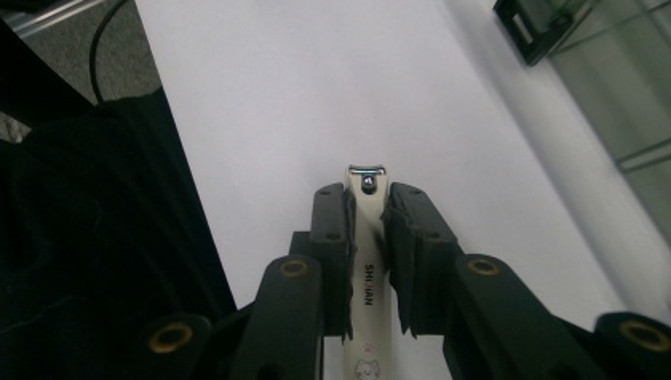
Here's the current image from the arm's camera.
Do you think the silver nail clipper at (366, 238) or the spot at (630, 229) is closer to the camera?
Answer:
silver nail clipper at (366, 238)
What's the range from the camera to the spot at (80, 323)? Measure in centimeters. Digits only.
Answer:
13
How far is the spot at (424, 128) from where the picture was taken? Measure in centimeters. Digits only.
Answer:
13
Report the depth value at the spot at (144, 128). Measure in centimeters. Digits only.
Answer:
22
